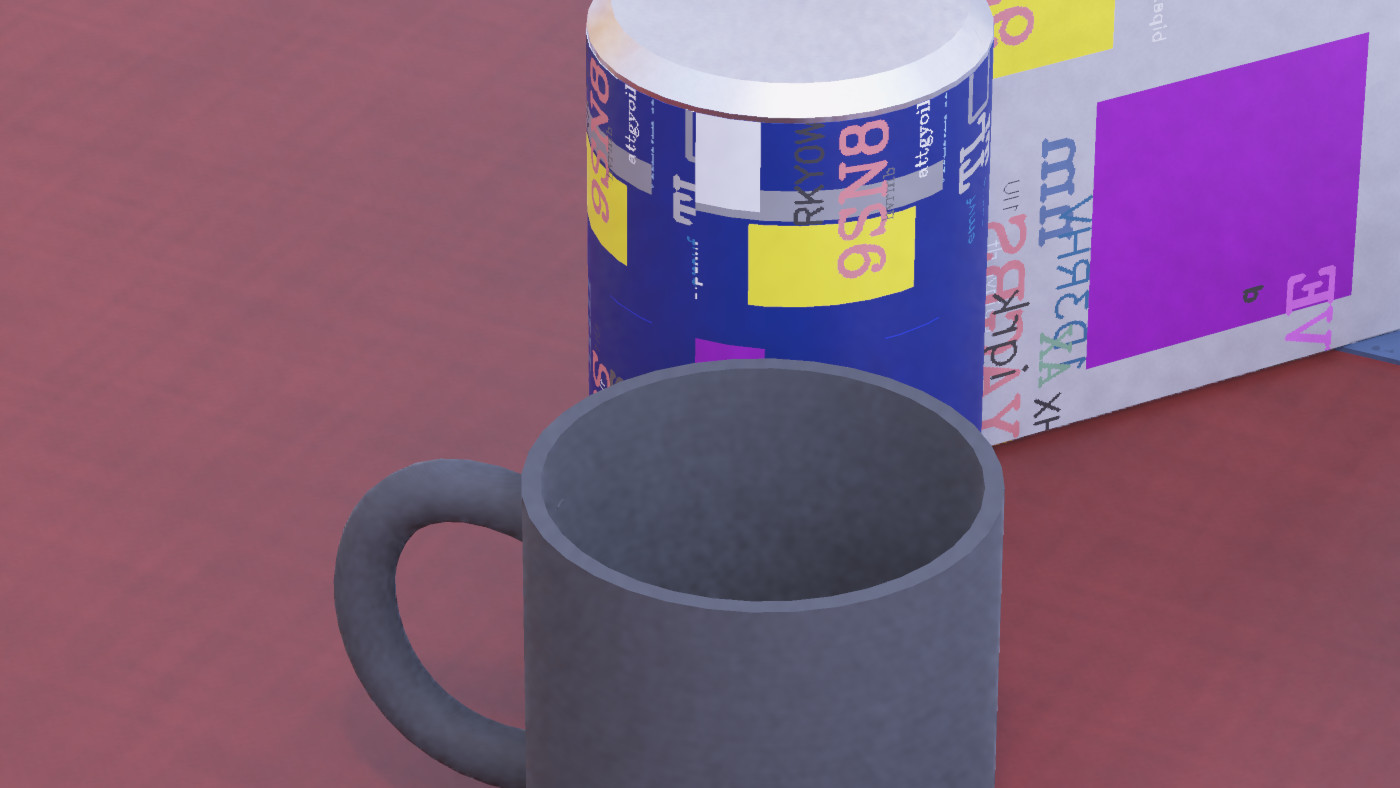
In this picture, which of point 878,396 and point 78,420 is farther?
point 78,420

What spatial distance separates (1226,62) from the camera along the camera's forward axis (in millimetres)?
1047

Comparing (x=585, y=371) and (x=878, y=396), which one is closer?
(x=878, y=396)

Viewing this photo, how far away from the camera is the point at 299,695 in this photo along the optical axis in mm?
995

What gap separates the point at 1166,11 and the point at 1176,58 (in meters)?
0.010

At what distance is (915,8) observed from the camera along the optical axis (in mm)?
947

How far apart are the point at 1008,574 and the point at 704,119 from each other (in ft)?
0.449

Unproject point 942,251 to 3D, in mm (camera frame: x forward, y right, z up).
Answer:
(948, 39, 23)

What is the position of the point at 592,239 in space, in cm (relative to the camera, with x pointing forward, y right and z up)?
(96.3, -1.8, 2.5)

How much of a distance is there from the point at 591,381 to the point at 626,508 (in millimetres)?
53

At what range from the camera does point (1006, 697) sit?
995 millimetres

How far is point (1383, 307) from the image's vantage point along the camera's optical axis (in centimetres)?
109.3

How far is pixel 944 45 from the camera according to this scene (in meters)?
0.936

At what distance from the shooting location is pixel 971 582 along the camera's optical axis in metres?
0.883

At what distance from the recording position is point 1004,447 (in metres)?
1.065

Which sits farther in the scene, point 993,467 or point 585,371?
point 585,371

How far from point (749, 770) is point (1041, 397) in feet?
0.650
